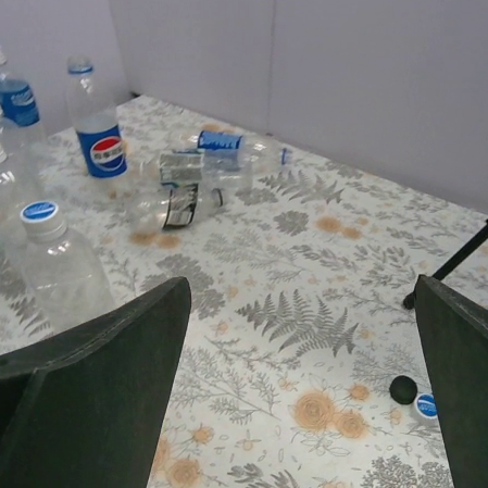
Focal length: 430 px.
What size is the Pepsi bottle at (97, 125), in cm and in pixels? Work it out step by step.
Actual span: about 22.9 cm
Edges: (74, 57), (121, 197)
Span in the image = sqrt((121 - 74)^2 + (197 - 57)^2) = 148 px
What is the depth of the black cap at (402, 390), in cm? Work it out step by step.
Actual span: about 2.9 cm
Edges: (397, 401), (409, 377)
Span in the image = sqrt((409 - 397)^2 + (401 - 377)^2) = 27 px
Depth = focal length * actual span / span in the image = 430 * 2.9 / 27 = 46.2 cm
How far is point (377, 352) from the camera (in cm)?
51.8
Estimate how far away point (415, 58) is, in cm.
68.2
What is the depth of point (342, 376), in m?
0.491
